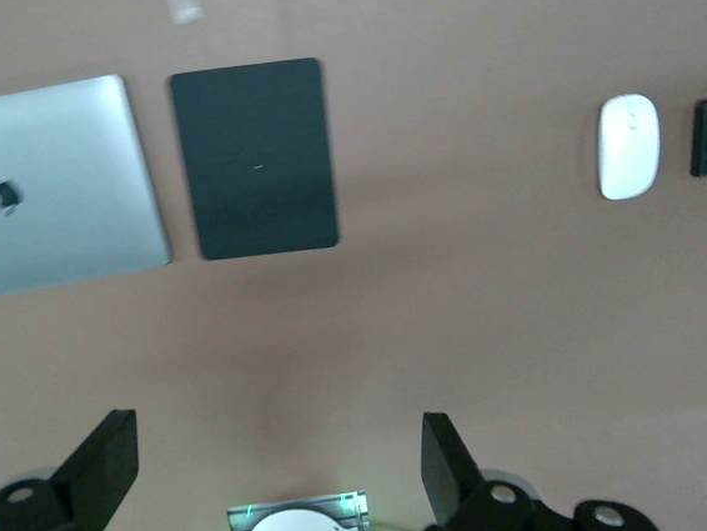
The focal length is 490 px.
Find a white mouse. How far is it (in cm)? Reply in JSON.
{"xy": [630, 123], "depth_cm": 50.8}
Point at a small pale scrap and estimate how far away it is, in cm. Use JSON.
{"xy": [186, 10], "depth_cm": 48.1}
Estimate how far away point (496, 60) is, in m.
0.50
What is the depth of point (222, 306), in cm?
58.2
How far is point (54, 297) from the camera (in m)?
0.57
